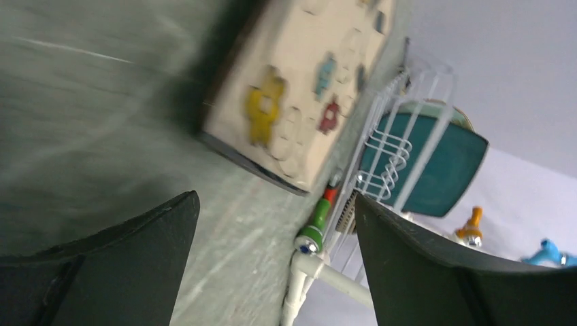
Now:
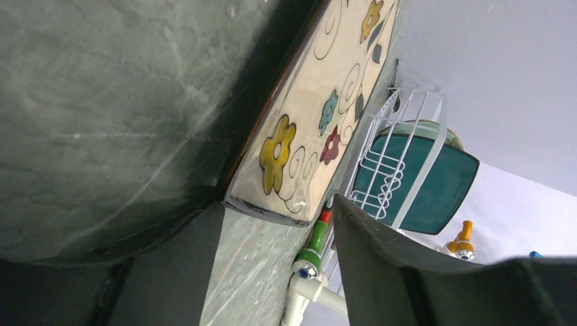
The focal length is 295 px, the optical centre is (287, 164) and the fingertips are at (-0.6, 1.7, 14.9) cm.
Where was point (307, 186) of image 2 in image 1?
[304, 153]
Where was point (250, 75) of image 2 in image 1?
[232, 19]
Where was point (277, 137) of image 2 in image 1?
[264, 89]
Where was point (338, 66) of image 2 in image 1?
[334, 26]
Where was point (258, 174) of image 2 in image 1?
[241, 121]
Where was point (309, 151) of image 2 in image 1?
[304, 116]
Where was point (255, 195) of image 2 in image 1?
[239, 141]
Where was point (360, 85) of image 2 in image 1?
[360, 54]
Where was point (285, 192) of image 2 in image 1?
[277, 151]
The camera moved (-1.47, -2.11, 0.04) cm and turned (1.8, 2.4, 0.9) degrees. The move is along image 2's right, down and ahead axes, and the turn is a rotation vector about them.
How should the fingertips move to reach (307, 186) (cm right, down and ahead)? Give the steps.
Same point in image 1: (304, 153)
Lens distortion: small
Corrected for the turn = (304, 153) rotated by (-1.8, -2.4, -0.9) degrees = (292, 162)
Parallax in y = 162 − 186 = -24 px
Pixels from centre = 162 − 164 = -2 px
Depth = (focal length × move down − pixels from centre × move ahead) ÷ parallax = (295 × (-2.11) − (-2) × 0.04) ÷ (-24) = (-622.45 − (-0.08)) ÷ (-24) = -622.37 ÷ (-24) = 25.9 cm
Right of the camera = (x − centre x) × depth ÷ focal length = (307 − 287) × 25.9 ÷ 295 = 1.8 cm
Down from the camera = (y − centre y) × depth ÷ focal length = (186 − 164) × 25.9 ÷ 295 = 1.9 cm
From the fingertips = (right, down, depth) − fingertips = (1.8, 1.9, 25.9) − (-0.6, 1.7, 14.9) = (2.4, 0.2, 11.0) cm
Between the fingers? no
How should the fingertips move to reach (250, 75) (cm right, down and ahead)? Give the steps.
Same point in image 1: (232, 19)
Lens distortion: small
Corrected for the turn = (232, 19) rotated by (-1.8, -2.4, -0.9) degrees = (218, 30)
Parallax in y = 30 − 75 = -45 px
Pixels from centre = 30 − 164 = -134 px
Depth = (focal length × move down − pixels from centre × move ahead) ÷ parallax = (295 × (-2.11) − (-134) × 0.04) ÷ (-45) = (-622.45 − (-5.36)) ÷ (-45) = -617.09 ÷ (-45) = 13.7 cm
Right of the camera = (x − centre x) × depth ÷ focal length = (250 − 287) × 13.7 ÷ 295 = -1.7 cm
Down from the camera = (y − centre y) × depth ÷ focal length = (75 − 164) × 13.7 ÷ 295 = -4.1 cm
From the fingertips = (right, down, depth) − fingertips = (-1.7, -4.1, 13.7) − (-0.6, 1.7, 14.9) = (-1.1, -5.8, -1.2) cm
Between the fingers? no
